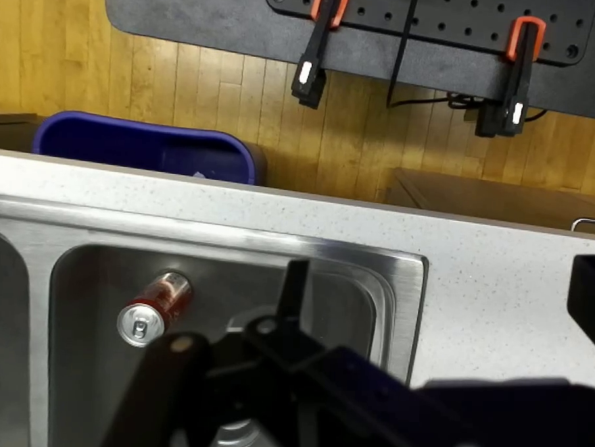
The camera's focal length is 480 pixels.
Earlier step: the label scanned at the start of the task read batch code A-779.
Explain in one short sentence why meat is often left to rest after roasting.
Resting lets the juices settle back into the meat so it stays moist when cut.

Can you measure the point at (306, 190) to the can at (162, 302)?
82.5 cm

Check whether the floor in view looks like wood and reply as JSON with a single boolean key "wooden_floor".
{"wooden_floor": true}

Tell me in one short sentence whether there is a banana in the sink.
No, there is no banana in the sink.

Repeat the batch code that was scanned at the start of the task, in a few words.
Batch code A-779.

Please report the distance between the lens and the point at (351, 97).
129.7 cm

distance camera the can at (162, 302)
59.1 cm

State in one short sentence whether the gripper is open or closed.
The gripper appears to be open.

